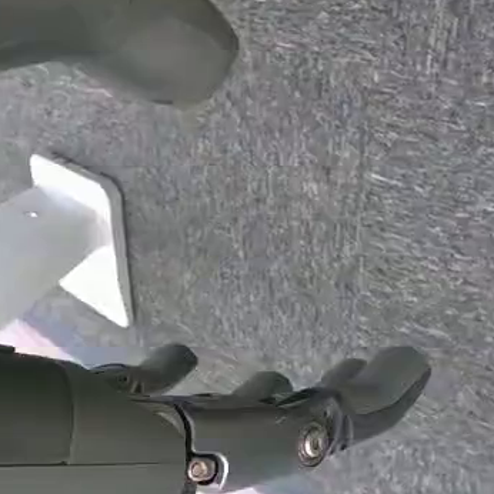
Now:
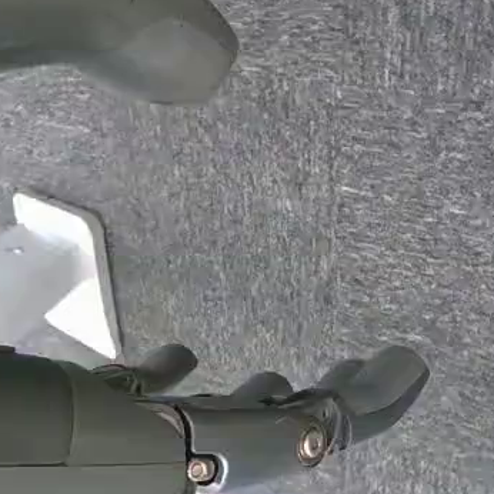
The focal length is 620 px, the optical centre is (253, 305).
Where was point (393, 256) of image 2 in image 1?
[420, 249]
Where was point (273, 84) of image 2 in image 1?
[307, 63]
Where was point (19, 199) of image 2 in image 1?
[36, 160]
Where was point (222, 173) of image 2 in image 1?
[247, 150]
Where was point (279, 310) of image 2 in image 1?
[297, 293]
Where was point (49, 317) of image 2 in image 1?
[61, 282]
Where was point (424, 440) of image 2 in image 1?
[436, 434]
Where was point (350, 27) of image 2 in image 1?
[394, 9]
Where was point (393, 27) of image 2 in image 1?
[440, 13]
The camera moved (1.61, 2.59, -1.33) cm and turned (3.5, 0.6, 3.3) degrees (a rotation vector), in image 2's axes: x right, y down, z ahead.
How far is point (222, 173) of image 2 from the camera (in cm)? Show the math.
In image 1: (247, 150)
Lens distortion: small
Without the rotation = (247, 150) rotated by (-3.5, -0.6, -3.3) degrees = (233, 190)
Parallax in y = 190 - 173 = 17 px
Pixels from centre = 190 - 305 = -115 px
Depth = (focal length · move down - pixels from centre · move ahead) / parallax = (620 · 2.59 - (-115) · (-1.33)) / 17 = (1605.8 - 152.95) / 17 = 1452.85 / 17 = 85.5 cm
